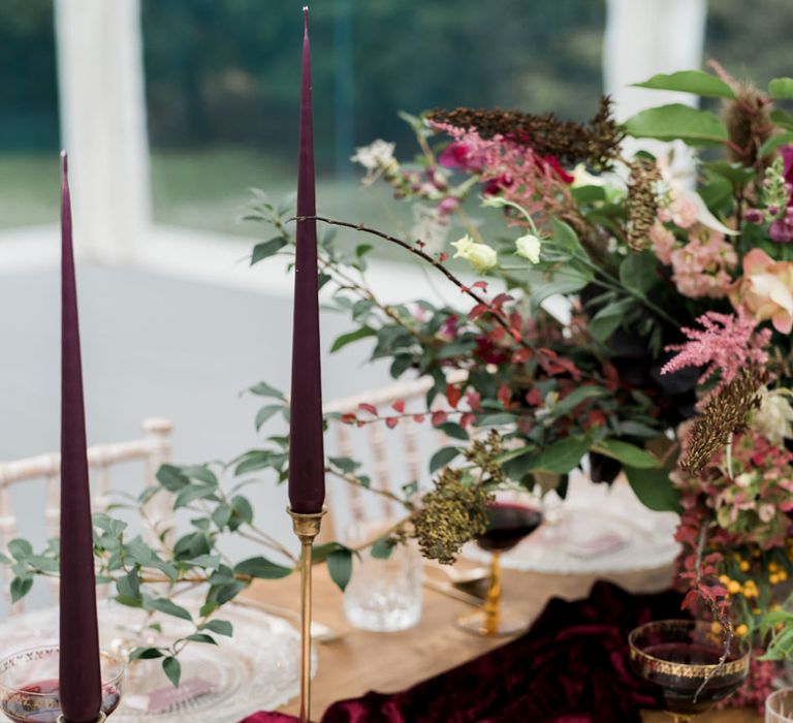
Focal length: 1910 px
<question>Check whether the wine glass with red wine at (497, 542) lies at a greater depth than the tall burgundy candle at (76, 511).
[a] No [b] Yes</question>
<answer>[b] Yes</answer>
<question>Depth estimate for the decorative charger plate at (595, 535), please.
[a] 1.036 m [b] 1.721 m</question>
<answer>[b] 1.721 m</answer>
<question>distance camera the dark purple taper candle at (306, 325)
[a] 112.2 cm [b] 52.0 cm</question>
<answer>[a] 112.2 cm</answer>
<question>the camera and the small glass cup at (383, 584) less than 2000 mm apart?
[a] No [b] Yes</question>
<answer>[b] Yes</answer>
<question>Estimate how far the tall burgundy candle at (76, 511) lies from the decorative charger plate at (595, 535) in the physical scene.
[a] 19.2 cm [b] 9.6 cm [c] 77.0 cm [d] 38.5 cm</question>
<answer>[c] 77.0 cm</answer>
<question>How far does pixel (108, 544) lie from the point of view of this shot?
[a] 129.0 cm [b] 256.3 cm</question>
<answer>[a] 129.0 cm</answer>
